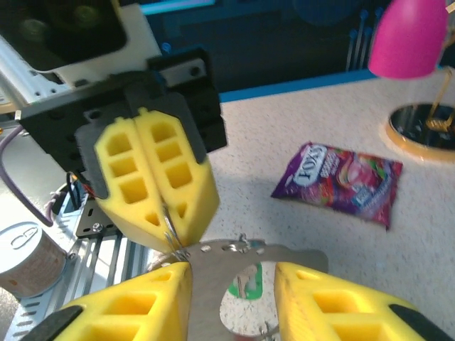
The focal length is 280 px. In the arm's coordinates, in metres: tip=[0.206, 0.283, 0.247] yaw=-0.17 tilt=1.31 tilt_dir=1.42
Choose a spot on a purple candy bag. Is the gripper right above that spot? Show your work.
Purple candy bag: pixel (348, 181)
Spot straight below the gripper: below the picture
Error right in the picture: about 0.151 m
Error up in the picture: about 0.242 m
Picture right, in the arm's axes = (cos(yaw), sin(yaw)) = (cos(-0.17), sin(-0.17)) = (0.986, -0.169)
Picture up, in the arm's axes = (-sin(yaw), cos(yaw)) = (0.169, 0.986)
Move = error right * picture right + error up * picture up = 0.151 * (0.986, -0.169) + 0.242 * (0.169, 0.986) = (0.190, 0.213) m
New position = tip + move = (0.206, 0.283) + (0.190, 0.213) = (0.396, 0.496) m
Distance to move = sqrt(0.190^2 + 0.213^2) = 0.285 m
Lined up (within 0.02 m)? 0.285 >= 0.02, so no
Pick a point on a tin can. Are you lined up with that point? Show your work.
Tin can: pixel (33, 261)
Spot straight below the gripper: below the picture
Error right in the picture: about -0.250 m
Error up in the picture: about 0.128 m
Picture right, in the arm's axes = (cos(yaw), sin(yaw)) = (cos(-0.17), sin(-0.17)) = (0.986, -0.169)
Picture up, in the arm's axes = (-sin(yaw), cos(yaw)) = (0.169, 0.986)
Move = error right * picture right + error up * picture up = -0.250 * (0.986, -0.169) + 0.128 * (0.169, 0.986) = (-0.225, 0.168) m
New position = tip + move = (0.206, 0.283) + (-0.225, 0.168) = (-0.019, 0.451) m
Distance to move = sqrt((-0.225)^2 + 0.168^2) = 0.281 m
Lined up (within 0.02 m)? 0.281 >= 0.02, so no
